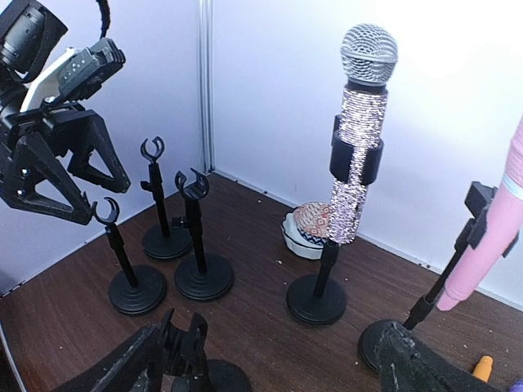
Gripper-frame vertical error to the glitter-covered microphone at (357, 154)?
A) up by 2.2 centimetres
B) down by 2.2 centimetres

A)

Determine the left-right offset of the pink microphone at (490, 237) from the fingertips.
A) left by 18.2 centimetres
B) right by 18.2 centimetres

B)

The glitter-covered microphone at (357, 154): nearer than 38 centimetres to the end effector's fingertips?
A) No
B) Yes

B)

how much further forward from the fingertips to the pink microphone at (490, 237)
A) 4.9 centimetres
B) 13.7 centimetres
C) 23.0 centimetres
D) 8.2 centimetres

D)

